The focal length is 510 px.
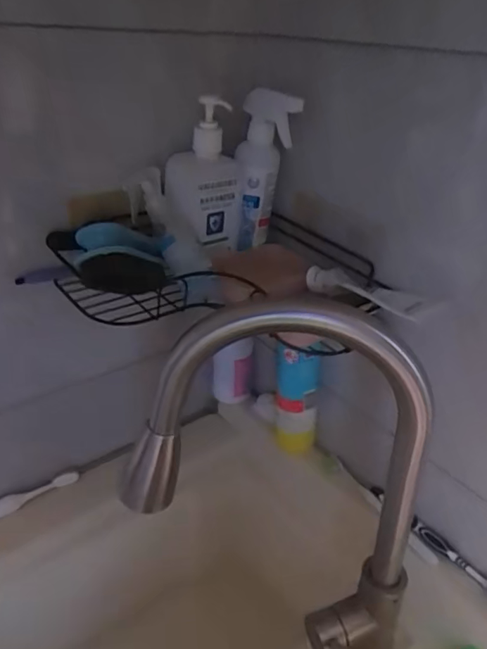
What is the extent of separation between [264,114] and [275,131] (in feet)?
0.075

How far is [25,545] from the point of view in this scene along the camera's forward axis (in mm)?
626

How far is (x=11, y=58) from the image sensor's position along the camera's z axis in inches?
20.90

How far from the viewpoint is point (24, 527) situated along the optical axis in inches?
25.46

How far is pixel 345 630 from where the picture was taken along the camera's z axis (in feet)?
1.664

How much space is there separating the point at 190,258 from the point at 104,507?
1.215ft

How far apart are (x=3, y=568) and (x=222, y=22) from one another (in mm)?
682

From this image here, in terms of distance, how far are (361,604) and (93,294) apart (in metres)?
0.427

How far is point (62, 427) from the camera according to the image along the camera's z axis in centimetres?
64.4

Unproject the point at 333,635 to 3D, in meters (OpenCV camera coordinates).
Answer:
(0.089, 0.307, 0.499)

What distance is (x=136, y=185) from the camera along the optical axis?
56.1 cm

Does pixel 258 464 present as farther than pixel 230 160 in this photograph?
Yes

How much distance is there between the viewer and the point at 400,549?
1.549 feet

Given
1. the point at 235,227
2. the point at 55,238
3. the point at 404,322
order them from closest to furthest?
the point at 404,322
the point at 55,238
the point at 235,227

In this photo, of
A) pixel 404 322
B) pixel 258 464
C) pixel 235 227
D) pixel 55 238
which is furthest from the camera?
pixel 258 464

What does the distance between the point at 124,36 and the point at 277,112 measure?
0.177 metres

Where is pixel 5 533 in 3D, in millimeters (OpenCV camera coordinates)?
(-300, 263, 636)

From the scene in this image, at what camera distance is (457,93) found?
47.8 centimetres

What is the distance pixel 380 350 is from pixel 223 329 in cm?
11.5

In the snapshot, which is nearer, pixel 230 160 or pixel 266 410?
pixel 230 160

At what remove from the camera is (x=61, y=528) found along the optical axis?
649 millimetres

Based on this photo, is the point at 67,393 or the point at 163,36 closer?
the point at 163,36

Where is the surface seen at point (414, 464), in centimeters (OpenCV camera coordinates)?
(14.1, 11.6, 41.9)
